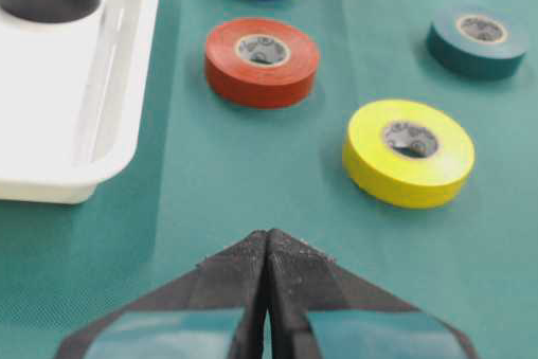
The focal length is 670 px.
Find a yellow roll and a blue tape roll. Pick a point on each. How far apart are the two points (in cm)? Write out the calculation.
Yellow roll: at (409, 155), depth ~ 39.9 cm
Blue tape roll: at (480, 42), depth ~ 46.8 cm
Gap in the image plane ~ 10.8 cm
Depth gap = 46.8 - 39.9 = 6.9 cm
Total distance = sqrt(gap in the image plane**2 + depth gap**2) = sqrt(10.8**2 + 6.9**2) = 12.8 cm
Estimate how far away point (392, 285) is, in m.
0.336
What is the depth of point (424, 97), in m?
0.447
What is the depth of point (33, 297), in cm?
30.5
